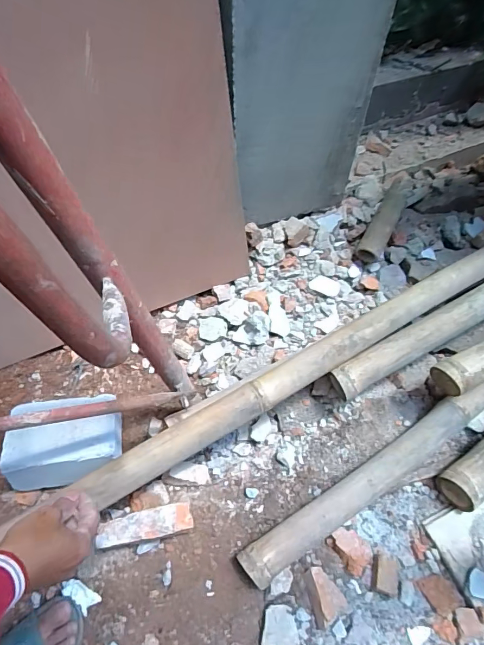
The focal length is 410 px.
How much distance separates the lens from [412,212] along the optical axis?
111.0 centimetres

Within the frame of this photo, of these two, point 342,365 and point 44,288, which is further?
point 342,365

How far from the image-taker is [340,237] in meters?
1.073

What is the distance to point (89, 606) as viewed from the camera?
690 millimetres

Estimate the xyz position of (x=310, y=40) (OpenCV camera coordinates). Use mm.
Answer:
(121, -498, 716)

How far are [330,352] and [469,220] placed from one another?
64.9cm

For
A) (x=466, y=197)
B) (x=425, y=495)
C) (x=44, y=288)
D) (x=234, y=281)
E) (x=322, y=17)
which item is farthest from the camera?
(x=466, y=197)

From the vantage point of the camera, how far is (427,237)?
1070mm

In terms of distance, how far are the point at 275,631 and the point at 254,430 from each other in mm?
348

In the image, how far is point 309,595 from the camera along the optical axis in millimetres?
700

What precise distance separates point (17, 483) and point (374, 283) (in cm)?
88.7

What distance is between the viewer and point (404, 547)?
74.0 centimetres

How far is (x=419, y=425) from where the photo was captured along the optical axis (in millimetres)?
806

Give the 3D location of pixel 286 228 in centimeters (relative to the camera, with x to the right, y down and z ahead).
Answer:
(11.4, -24.0, 103.5)

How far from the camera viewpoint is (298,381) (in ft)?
2.530

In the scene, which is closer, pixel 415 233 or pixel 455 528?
pixel 455 528

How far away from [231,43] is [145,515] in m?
0.800

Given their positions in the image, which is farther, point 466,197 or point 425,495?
point 466,197

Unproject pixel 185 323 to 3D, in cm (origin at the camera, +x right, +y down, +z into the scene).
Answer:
(-13.9, 0.3, 100.3)

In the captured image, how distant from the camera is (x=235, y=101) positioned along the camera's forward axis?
2.469 feet

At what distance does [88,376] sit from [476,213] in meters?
1.130

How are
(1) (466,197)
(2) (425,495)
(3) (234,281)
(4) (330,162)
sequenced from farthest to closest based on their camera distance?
(1) (466,197) > (3) (234,281) > (4) (330,162) > (2) (425,495)

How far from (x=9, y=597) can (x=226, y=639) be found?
0.482m
